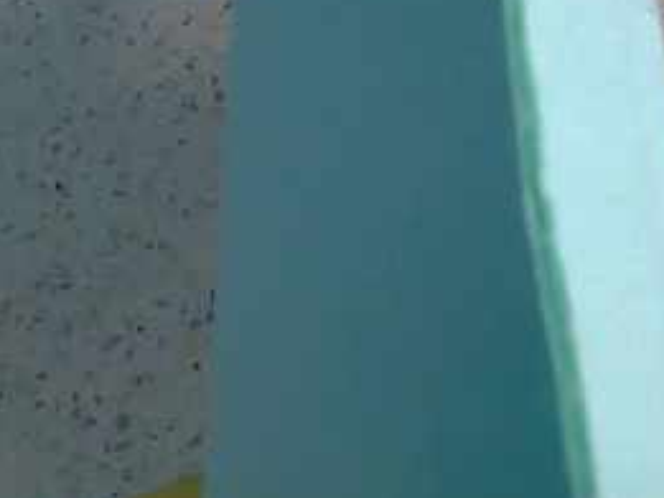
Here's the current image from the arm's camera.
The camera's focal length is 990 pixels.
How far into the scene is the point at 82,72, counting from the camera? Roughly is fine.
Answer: It's roughly 26 cm from the lens.
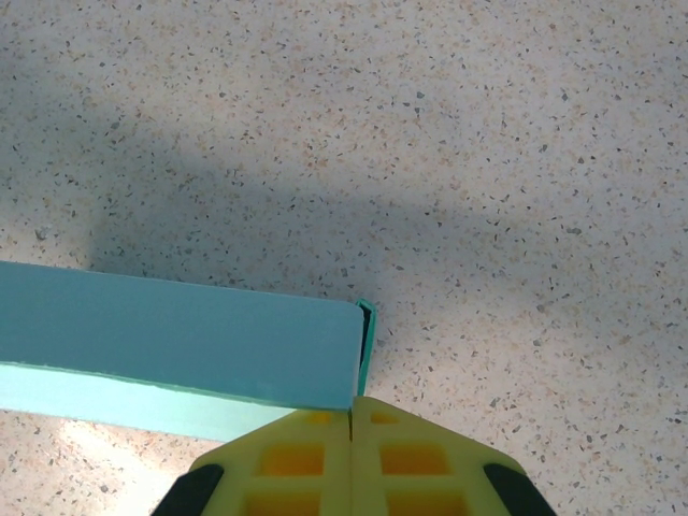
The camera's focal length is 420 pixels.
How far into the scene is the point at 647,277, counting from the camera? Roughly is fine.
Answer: It's roughly 21 cm from the lens.
